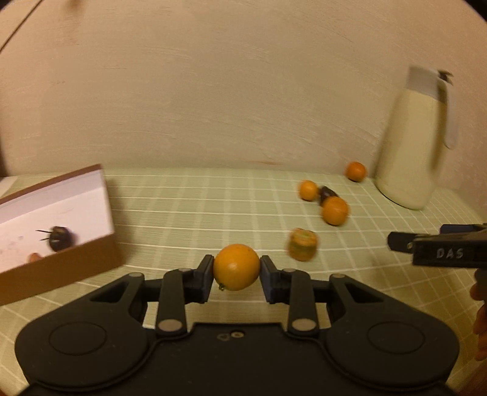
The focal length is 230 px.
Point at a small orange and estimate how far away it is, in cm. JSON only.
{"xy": [237, 264], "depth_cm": 13.5}
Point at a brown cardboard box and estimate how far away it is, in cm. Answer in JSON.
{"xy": [73, 201], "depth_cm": 31.3}
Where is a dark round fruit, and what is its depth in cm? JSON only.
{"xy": [325, 191], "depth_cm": 32.7}
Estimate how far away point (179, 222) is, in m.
0.29
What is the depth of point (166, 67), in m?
0.34
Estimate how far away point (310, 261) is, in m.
0.24
